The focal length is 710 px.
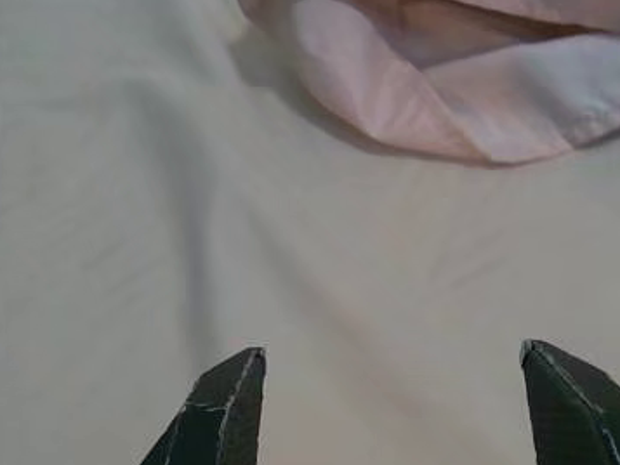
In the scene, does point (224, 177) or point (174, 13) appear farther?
point (174, 13)

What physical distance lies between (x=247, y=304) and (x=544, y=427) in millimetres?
164

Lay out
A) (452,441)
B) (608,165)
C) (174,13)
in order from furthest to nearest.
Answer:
(174,13) → (608,165) → (452,441)

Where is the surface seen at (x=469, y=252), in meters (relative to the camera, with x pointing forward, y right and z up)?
(0.257, 0.058, -0.008)

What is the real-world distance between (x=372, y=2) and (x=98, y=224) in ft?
0.508

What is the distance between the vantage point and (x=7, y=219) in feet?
1.042

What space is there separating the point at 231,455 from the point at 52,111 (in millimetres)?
314

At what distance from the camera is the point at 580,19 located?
0.906ft

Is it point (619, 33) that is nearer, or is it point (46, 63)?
point (619, 33)

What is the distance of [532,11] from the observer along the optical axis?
28.2 cm

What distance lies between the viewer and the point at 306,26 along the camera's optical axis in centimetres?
32.6

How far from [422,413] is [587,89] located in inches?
5.62

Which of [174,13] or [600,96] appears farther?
[174,13]

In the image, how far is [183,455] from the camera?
79mm

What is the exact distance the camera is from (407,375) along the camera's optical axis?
0.751ft

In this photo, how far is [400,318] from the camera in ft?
0.798

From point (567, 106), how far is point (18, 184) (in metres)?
0.244

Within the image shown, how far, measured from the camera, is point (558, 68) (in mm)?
279

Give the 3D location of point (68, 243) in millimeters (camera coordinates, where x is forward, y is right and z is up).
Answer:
(297, -102, -5)

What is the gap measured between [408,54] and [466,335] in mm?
135

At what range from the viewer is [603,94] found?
27.0 centimetres

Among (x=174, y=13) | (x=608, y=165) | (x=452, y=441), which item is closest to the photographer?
(x=452, y=441)

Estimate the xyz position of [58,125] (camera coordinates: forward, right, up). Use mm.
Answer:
(351, -125, 53)
